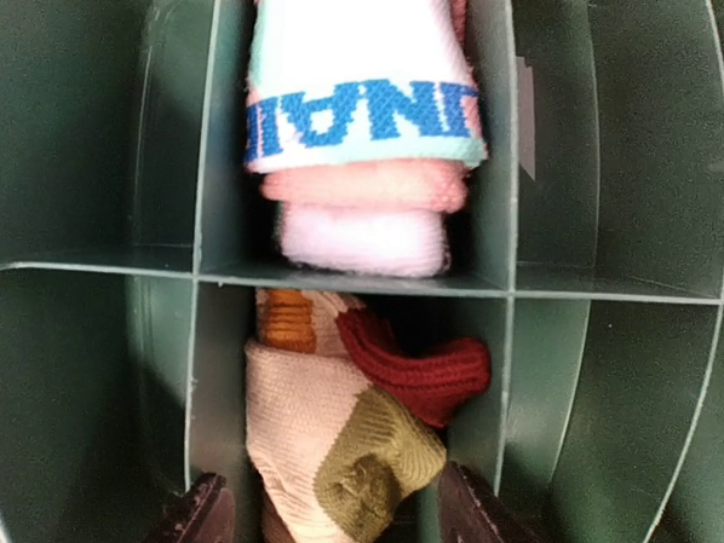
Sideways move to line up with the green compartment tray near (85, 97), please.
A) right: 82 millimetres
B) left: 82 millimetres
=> B) left: 82 millimetres
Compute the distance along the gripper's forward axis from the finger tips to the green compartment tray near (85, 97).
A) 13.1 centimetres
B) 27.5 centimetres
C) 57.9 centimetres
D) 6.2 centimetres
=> D) 6.2 centimetres
